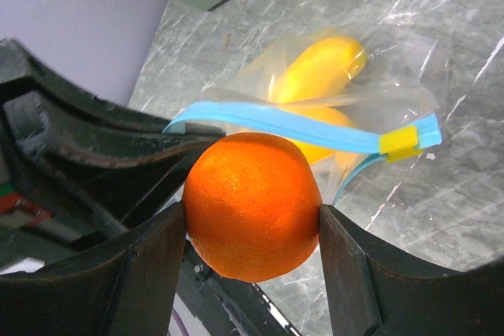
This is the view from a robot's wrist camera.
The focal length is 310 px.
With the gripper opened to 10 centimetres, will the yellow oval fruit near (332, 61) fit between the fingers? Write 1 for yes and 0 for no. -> 1
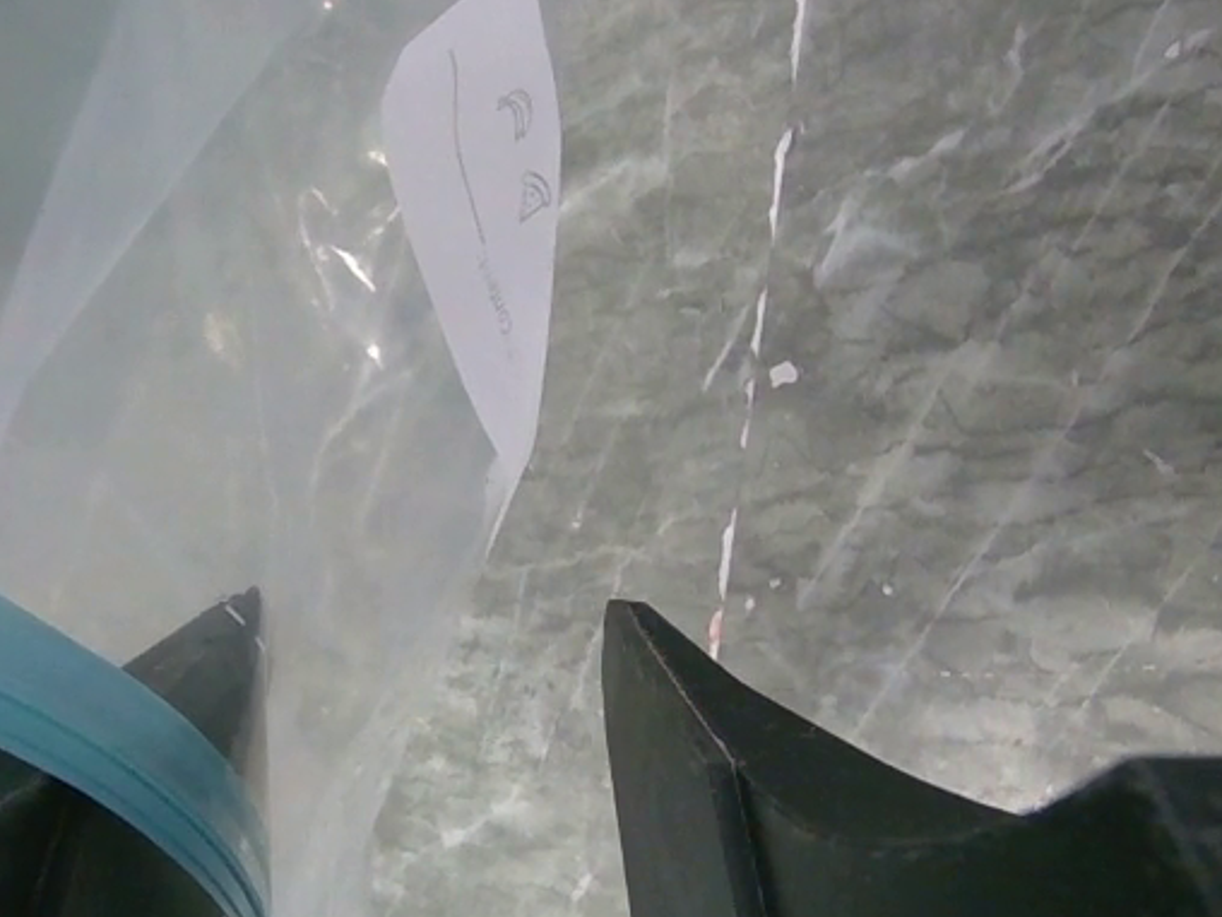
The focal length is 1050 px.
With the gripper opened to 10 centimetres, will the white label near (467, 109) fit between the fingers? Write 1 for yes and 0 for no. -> 1
